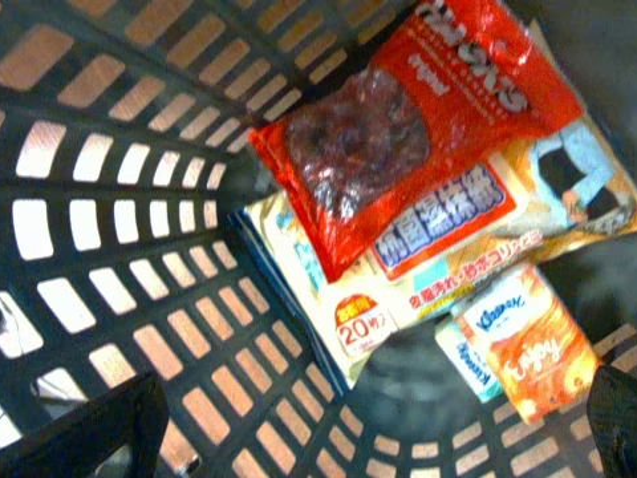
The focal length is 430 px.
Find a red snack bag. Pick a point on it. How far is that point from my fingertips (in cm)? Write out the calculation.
Where the fingertips would meet: at (376, 392), depth ≈ 9.5 cm
Red snack bag: at (457, 90), depth ≈ 22.3 cm
Forward = object depth - fingertip depth = 22.3 - 9.5 = 12.8 cm
Right of the fingertips ≈ 4.1 cm
Down from the fingertips ≈ -11.1 cm
Distance = sqrt(forward^2 + right^2 + down^2) = sqrt(12.8^2 + 4.1^2 + (-11.1)^2) = 17.4 cm
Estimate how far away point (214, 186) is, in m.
0.27
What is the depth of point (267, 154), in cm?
26.1
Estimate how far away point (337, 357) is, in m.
0.27
